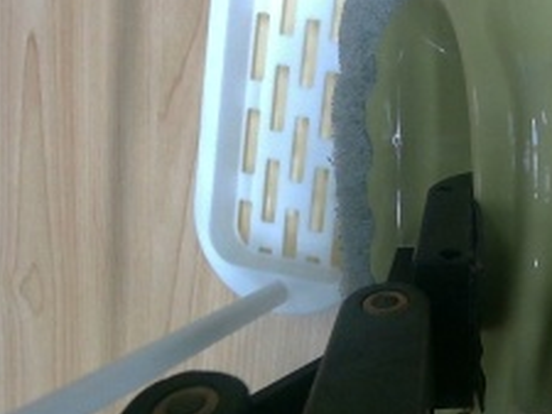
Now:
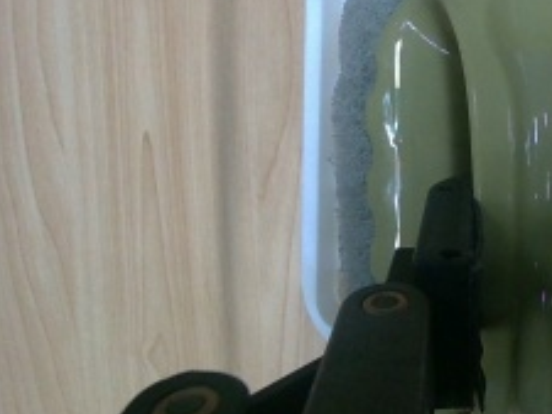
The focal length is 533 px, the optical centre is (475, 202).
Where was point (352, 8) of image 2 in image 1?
moved
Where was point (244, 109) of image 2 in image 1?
[148, 16]
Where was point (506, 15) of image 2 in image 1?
moved
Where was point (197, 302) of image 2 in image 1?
[81, 230]
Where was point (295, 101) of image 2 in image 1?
[207, 12]
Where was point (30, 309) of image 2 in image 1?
out of view
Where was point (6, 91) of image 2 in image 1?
out of view
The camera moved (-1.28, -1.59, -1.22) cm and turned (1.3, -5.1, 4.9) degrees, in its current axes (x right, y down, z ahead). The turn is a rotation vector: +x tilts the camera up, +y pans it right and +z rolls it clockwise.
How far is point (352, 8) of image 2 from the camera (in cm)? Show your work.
Same point in image 1: it moved, so can't triangulate
Depth ≈ 11.7 cm
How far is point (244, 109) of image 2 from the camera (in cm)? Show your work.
Same point in image 1: (148, 16)
Lens distortion: small
With the camera's turn undone = (148, 16) rotated by (-1.3, 5.1, -4.9) degrees = (199, 63)
Shift in y = 63 − 109 = -46 px
Pixels from centre = 63 − 202 = -139 px
Depth = (focal length × move down − pixels from centre × move ahead) / shift = (533 × (-1.59) − (-139) × (-1.22)) / (-46) = (-847.47 − 169.58) / (-46) = -1017.05 / (-46) = 22.1 cm
